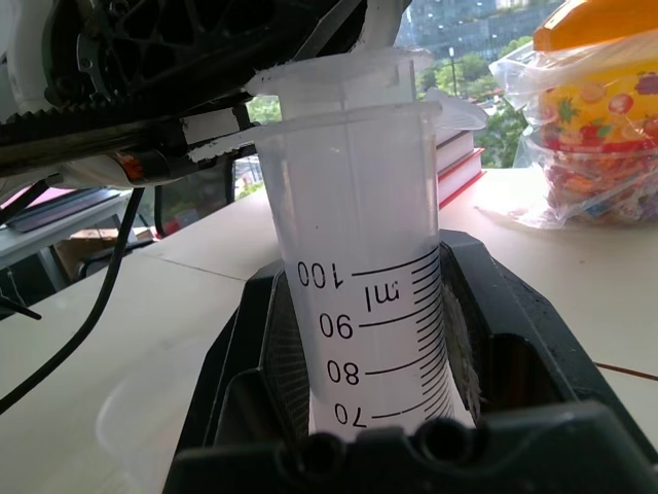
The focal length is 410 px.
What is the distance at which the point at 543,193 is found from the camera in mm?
425

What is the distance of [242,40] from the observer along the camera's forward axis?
2.83 inches

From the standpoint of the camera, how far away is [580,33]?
35.4 centimetres

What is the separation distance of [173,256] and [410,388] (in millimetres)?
530

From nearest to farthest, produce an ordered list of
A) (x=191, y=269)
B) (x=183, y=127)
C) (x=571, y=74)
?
(x=183, y=127) → (x=571, y=74) → (x=191, y=269)

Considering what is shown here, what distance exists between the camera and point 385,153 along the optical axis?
6.9cm

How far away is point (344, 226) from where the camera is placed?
71 mm

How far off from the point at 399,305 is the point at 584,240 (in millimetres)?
401

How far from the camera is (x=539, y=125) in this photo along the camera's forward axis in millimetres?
384

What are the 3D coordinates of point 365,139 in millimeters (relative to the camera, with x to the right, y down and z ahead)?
(7, -18, 68)

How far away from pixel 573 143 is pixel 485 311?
15.06 inches

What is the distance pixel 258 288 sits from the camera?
0.269ft

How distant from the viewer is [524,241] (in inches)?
16.13

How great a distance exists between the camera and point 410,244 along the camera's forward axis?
74 millimetres

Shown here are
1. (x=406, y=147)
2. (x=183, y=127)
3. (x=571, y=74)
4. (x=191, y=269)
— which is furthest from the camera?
(x=191, y=269)

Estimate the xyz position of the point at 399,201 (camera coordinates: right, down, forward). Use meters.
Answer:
(0.013, -0.008, 0.072)

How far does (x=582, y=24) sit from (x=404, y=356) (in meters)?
0.410

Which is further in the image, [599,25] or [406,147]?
[599,25]

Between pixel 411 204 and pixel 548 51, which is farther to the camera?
pixel 548 51

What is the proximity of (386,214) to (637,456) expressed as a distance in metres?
0.048

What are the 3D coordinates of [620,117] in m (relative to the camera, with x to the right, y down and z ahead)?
(0.253, -0.109, 0.342)

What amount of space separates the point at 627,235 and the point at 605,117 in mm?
123

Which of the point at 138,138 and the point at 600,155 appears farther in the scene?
the point at 600,155
